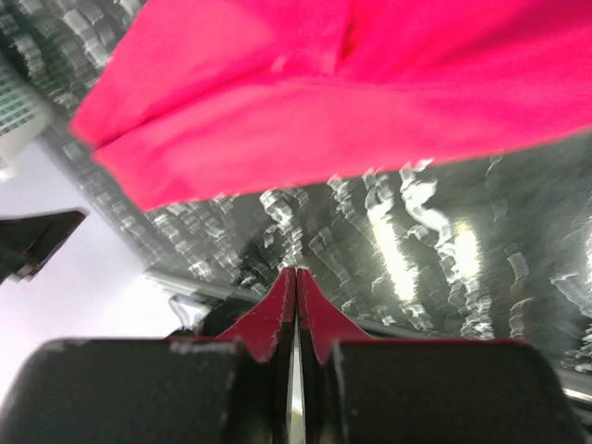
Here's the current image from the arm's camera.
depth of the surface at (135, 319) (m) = 0.916
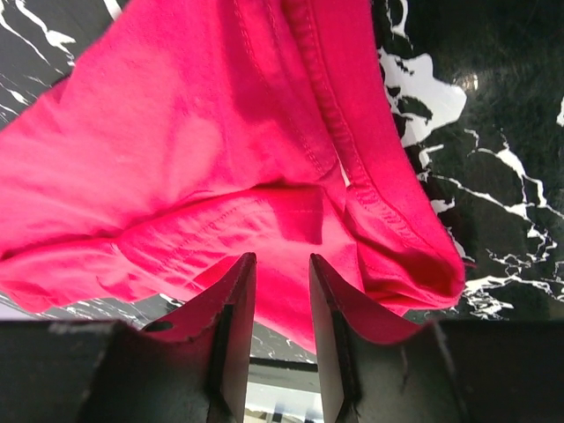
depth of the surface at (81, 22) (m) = 0.134
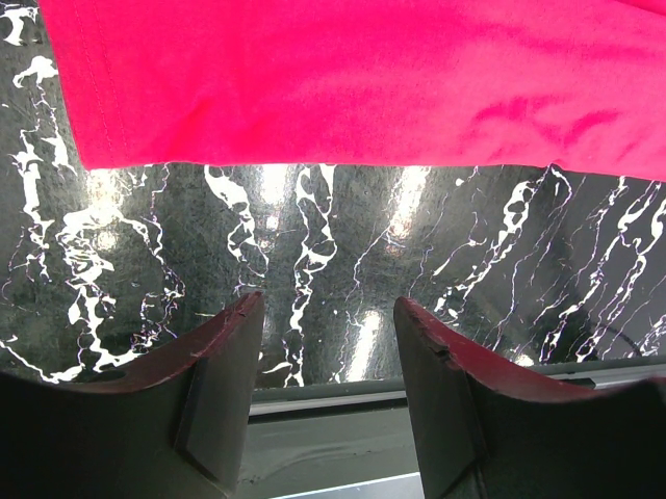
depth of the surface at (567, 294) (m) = 0.391
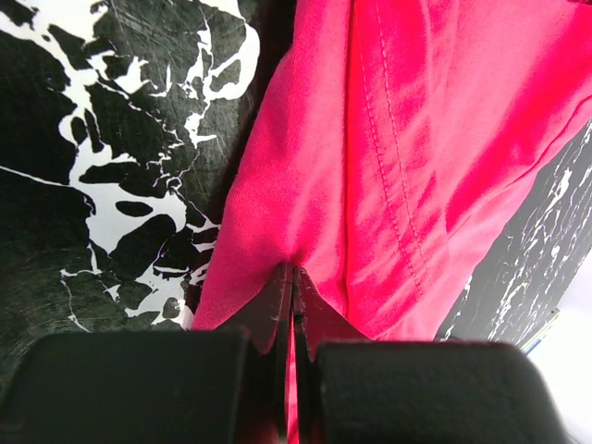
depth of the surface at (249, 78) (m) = 0.104
